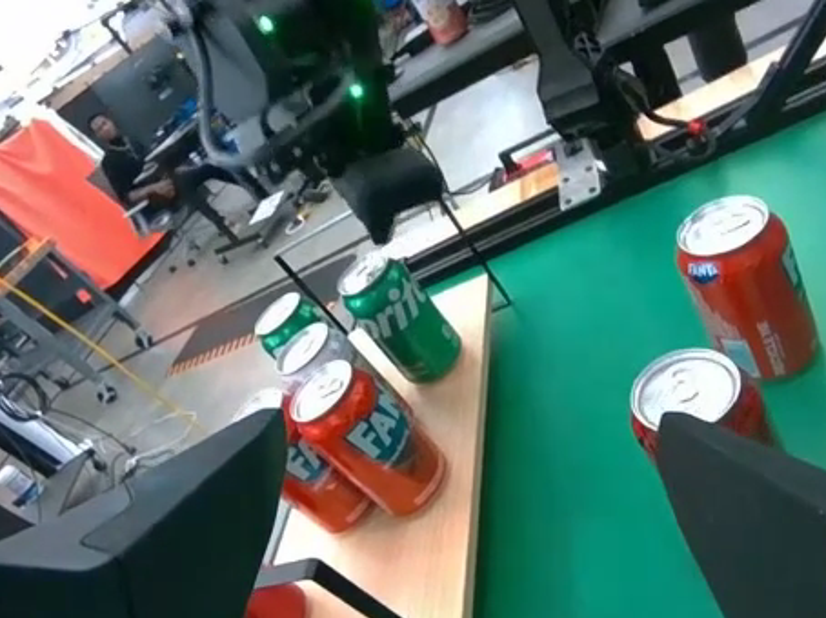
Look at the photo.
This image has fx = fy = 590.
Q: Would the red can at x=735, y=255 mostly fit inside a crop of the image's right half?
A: Yes.
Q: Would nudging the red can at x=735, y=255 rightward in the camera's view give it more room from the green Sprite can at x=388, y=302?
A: Yes.
